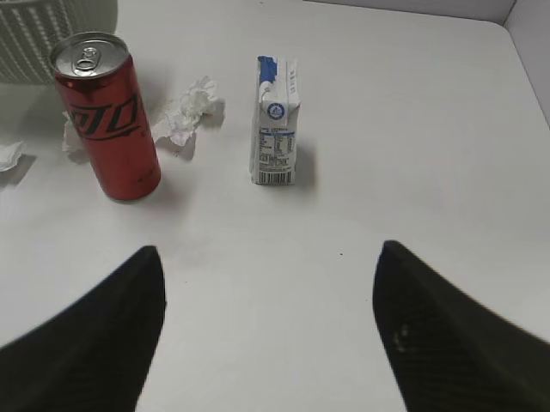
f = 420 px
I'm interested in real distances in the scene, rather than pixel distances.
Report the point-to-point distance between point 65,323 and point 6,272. Close to 31.4 cm.
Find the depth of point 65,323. The camera is 8.0 cm from point 65,323.
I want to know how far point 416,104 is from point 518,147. Roughly 11.9 cm.
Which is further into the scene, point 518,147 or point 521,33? It's point 521,33.
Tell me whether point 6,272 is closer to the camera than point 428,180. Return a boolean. True
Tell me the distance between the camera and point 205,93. Around 42.9 cm.
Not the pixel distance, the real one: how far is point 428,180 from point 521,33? Best guess: 32.5 cm.
